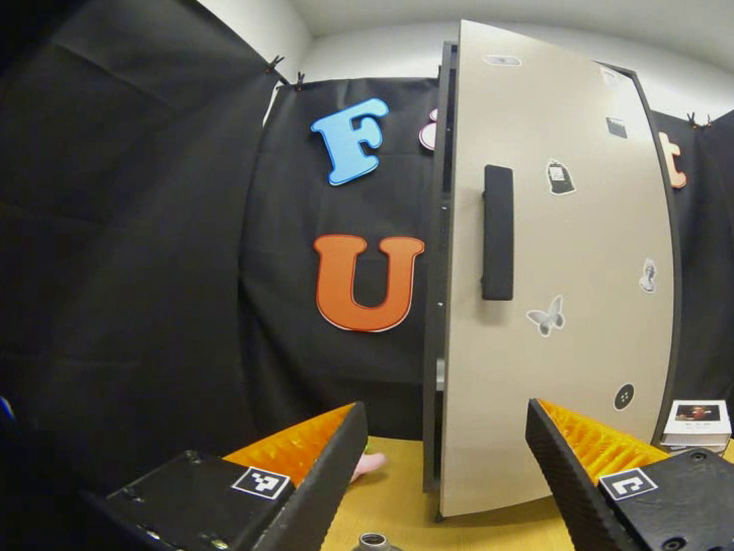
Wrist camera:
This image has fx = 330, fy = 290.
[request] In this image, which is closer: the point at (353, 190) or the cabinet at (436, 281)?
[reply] cabinet at (436, 281)
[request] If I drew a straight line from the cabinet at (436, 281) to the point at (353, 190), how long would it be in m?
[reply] 0.622
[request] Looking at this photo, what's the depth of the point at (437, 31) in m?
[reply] 1.249
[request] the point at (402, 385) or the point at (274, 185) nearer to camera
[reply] point at (402, 385)
